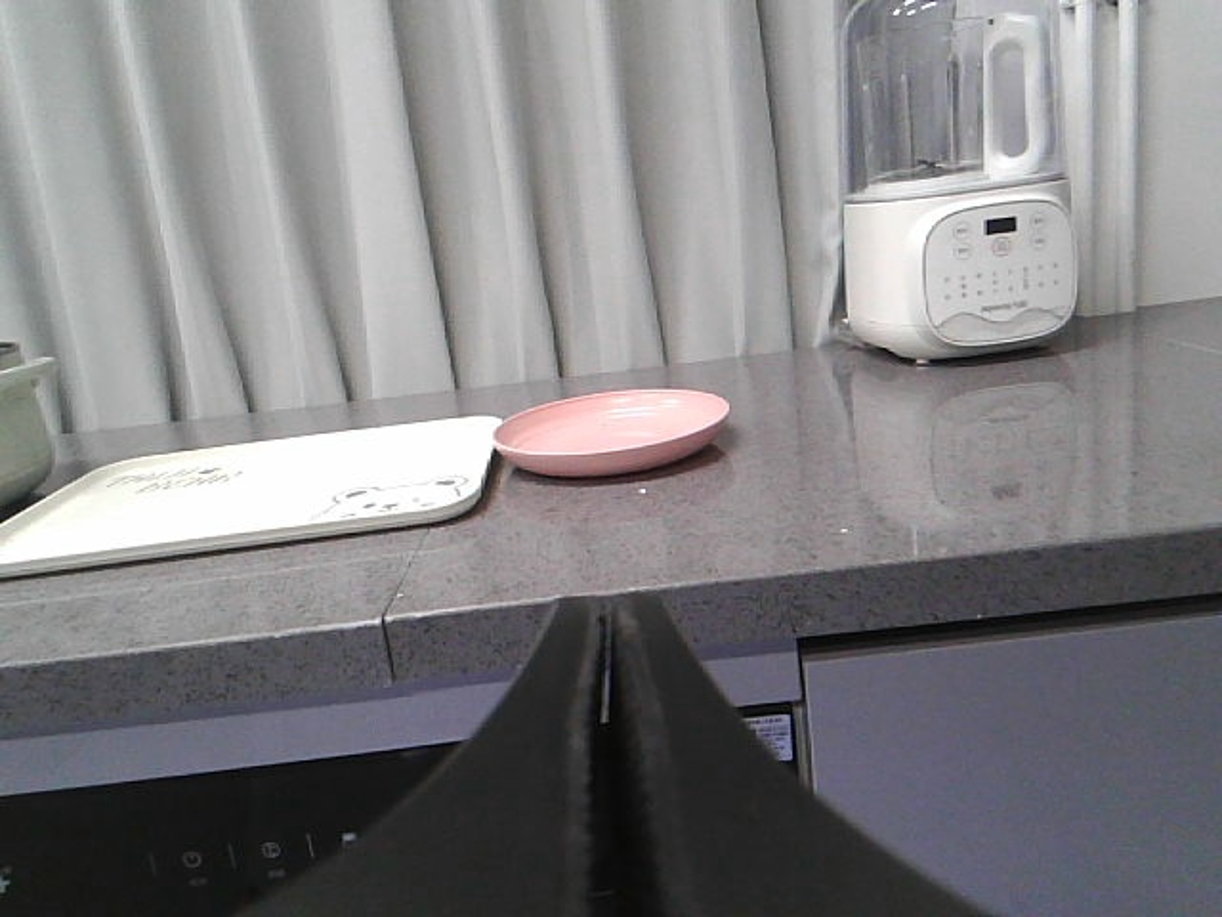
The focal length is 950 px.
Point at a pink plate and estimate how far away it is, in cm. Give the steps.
Pixel: (600, 434)
Endpoints: (495, 444), (725, 421)
Size in pixels = √((725 − 495)² + (444 − 421)²) = 231 px
Physical size ≈ 19.4 cm
Depth = focal length × physical size ÷ size in pixels = 950 × 19.4 ÷ 231 = 79.8 cm
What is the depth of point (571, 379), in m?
1.144
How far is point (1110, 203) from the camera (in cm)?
109.4
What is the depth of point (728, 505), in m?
0.633
